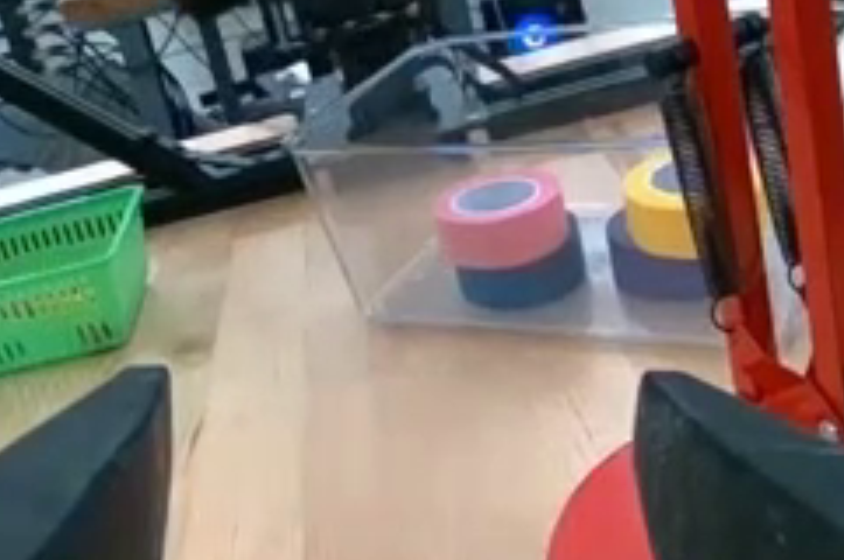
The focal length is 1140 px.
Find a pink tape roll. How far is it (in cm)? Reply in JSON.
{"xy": [502, 211], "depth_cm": 47.7}
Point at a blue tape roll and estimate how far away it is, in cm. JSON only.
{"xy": [534, 285], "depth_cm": 49.5}
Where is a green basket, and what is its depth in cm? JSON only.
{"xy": [12, 295], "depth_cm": 59.7}
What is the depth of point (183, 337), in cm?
60.3
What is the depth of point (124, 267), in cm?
61.6
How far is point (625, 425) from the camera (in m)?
0.429
